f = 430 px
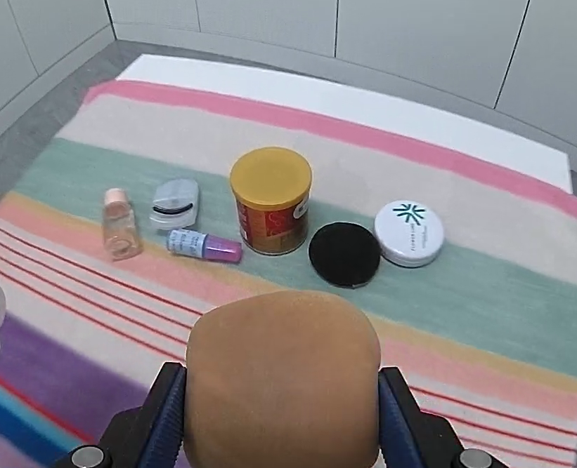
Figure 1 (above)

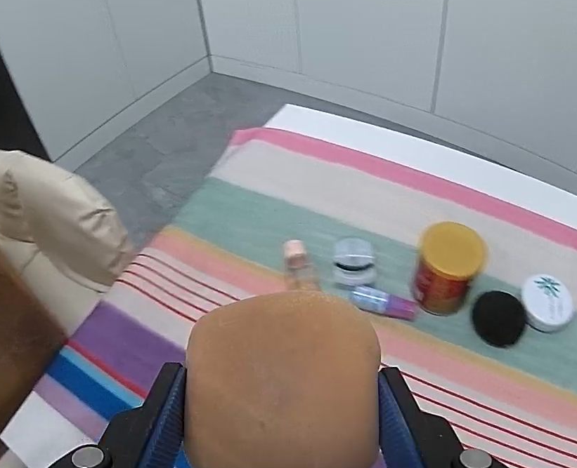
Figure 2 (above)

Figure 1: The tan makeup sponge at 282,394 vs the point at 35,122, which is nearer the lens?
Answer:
the tan makeup sponge at 282,394
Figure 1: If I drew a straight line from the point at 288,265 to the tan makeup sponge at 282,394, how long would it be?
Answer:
0.224 m
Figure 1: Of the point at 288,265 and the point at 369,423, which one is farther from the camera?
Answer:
the point at 288,265
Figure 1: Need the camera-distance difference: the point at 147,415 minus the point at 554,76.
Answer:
-0.794 m
